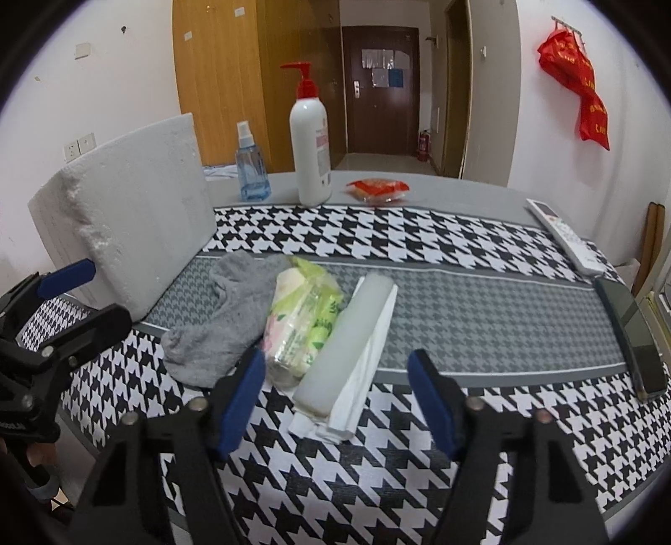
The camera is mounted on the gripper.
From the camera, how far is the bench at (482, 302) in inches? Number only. 7.5
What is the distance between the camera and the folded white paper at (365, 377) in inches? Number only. 5.4
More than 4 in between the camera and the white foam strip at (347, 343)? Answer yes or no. Yes.
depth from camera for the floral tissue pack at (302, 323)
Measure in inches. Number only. 6.0
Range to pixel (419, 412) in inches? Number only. 5.1
